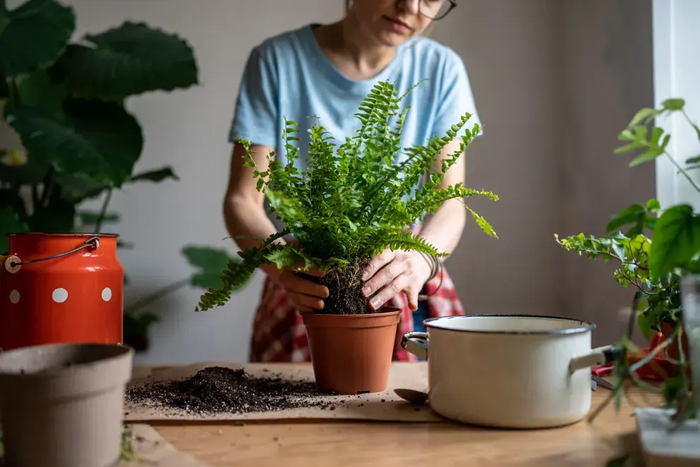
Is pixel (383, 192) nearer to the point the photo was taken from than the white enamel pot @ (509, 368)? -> No.
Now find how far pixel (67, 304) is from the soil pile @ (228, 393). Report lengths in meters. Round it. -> Just about 0.3 meters.
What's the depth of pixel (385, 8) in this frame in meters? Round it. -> The depth is 1.9 meters.
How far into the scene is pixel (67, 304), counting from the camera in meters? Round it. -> 1.4 meters.
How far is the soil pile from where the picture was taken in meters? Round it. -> The camera is 1.4 meters from the soil pile.
